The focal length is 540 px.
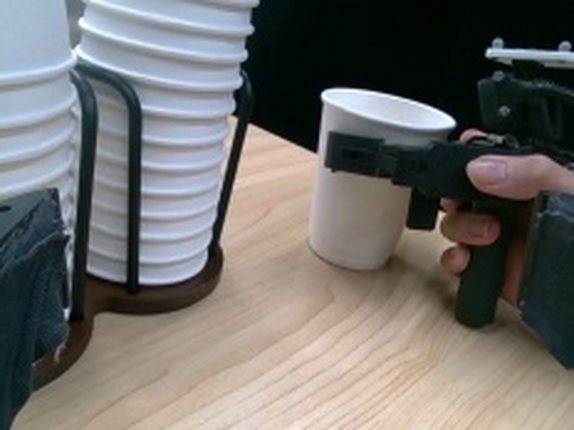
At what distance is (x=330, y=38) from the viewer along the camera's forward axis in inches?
52.87

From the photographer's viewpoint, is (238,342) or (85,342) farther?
(238,342)

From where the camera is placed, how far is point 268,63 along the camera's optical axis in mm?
1496

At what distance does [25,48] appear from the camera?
0.175 meters

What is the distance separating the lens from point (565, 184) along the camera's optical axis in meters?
0.285

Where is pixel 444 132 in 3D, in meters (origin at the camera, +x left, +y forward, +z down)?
(-0.099, 0.351, -0.053)

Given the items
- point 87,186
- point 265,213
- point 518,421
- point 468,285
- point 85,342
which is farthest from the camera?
point 265,213

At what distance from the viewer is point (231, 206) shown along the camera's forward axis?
434mm

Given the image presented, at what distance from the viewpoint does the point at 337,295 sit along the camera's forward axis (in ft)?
1.154

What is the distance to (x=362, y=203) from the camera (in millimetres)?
356

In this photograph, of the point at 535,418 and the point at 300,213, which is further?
the point at 300,213

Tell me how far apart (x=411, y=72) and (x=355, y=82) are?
15.2 centimetres

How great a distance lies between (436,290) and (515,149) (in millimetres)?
121

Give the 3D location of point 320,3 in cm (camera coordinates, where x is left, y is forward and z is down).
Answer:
(-8.1, 133.4, -52.5)

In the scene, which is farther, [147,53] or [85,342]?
[85,342]

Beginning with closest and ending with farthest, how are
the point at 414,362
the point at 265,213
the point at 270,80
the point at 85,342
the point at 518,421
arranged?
the point at 85,342 → the point at 518,421 → the point at 414,362 → the point at 265,213 → the point at 270,80

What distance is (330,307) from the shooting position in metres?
0.337

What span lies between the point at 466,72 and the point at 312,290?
0.949m

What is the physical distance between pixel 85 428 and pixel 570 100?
0.939 feet

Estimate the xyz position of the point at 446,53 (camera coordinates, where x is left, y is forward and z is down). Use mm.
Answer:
(-337, 1171, -346)

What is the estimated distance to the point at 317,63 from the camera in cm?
139.0

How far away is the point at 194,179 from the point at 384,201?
0.134 meters

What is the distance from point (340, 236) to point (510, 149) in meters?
0.123
